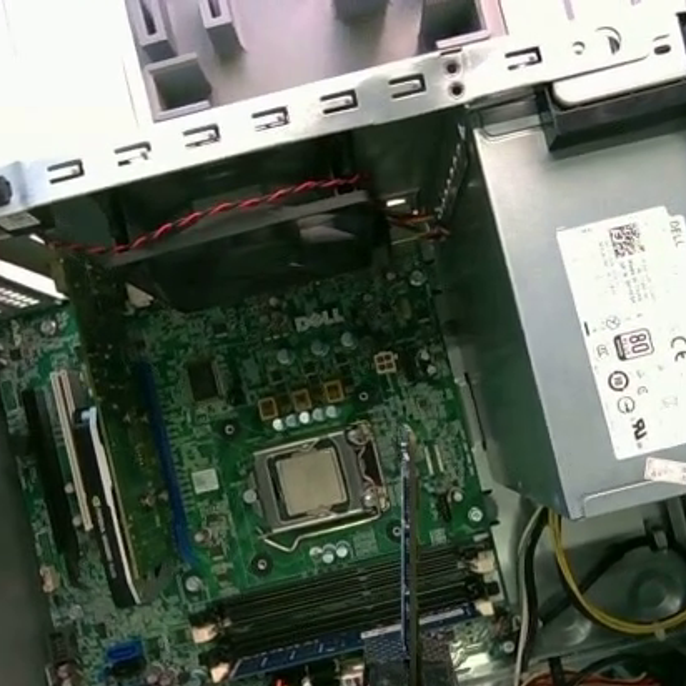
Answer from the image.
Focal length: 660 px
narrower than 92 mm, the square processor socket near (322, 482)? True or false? true
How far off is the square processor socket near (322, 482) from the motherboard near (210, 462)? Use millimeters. around 62 mm
